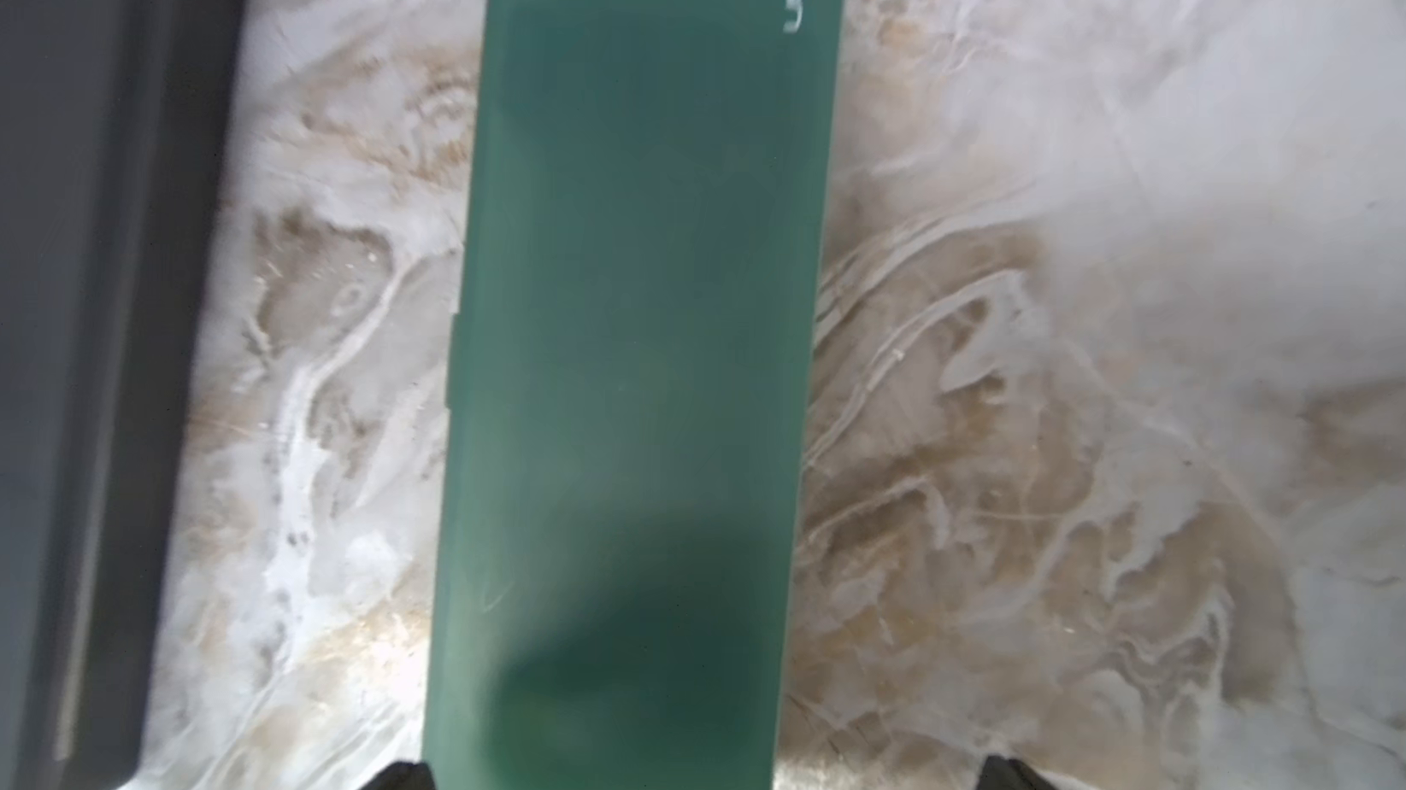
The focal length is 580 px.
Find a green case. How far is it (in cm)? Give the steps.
Position in the image: (632, 328)
Edges: (452, 414), (800, 445)
Size in the image = sqrt((800 - 452)^2 + (445 - 414)^2) = 349 px
True size: about 6.6 cm
Distance from the camera = focal length * true size / size in the image = 580 * 6.6 / 349 = 11.0 cm
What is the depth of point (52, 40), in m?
0.109
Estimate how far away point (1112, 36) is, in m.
0.133
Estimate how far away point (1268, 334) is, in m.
0.133
